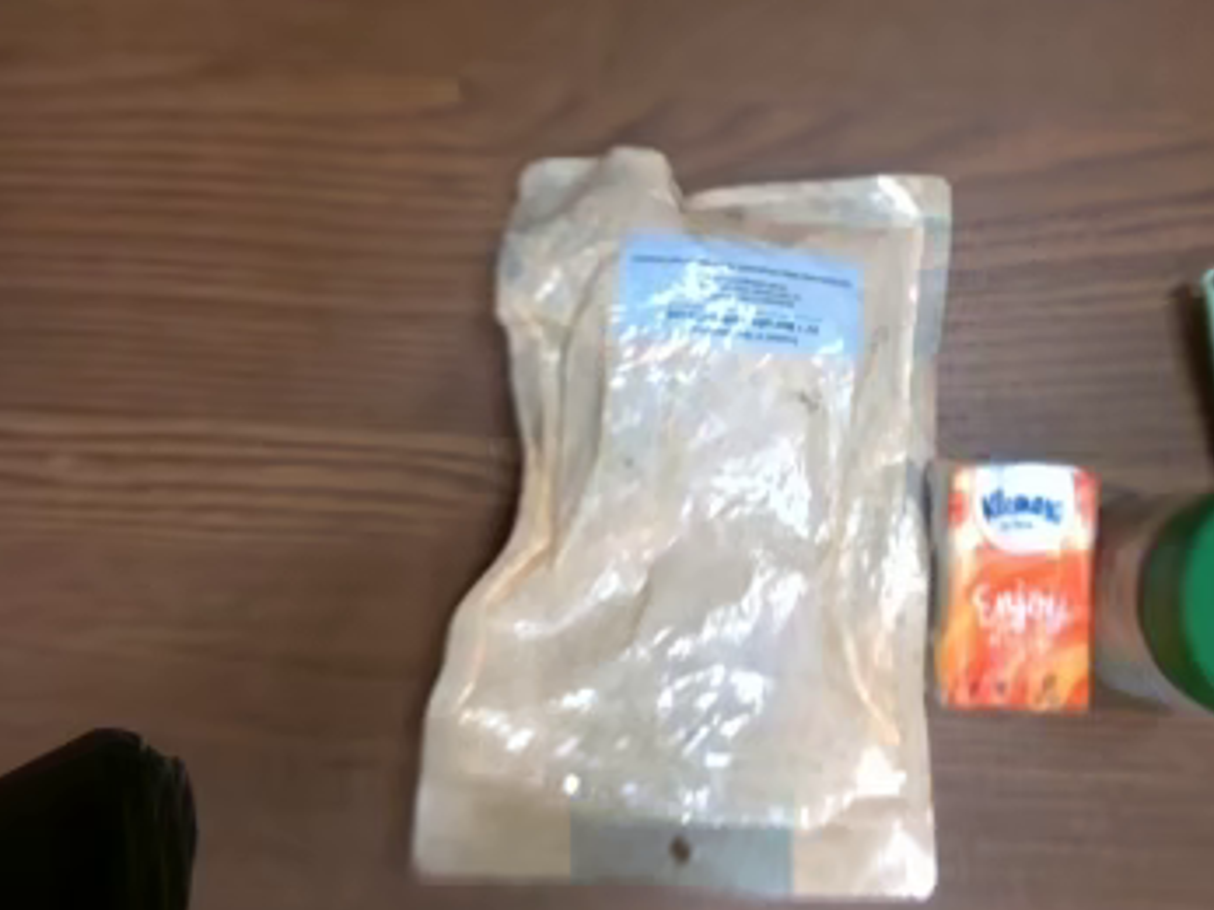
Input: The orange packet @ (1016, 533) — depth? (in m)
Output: About 0.347 meters from the camera.
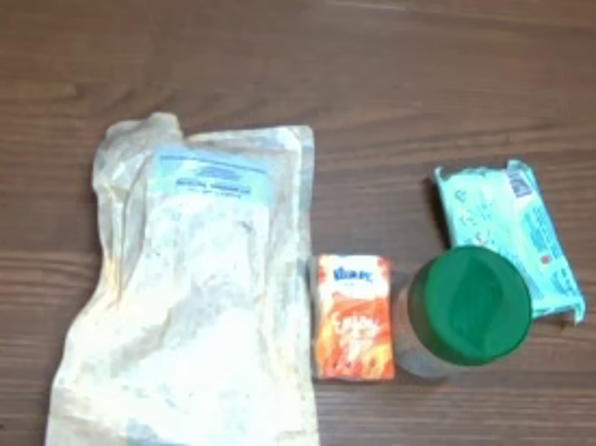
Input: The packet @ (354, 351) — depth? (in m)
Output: About 0.430 meters from the camera.
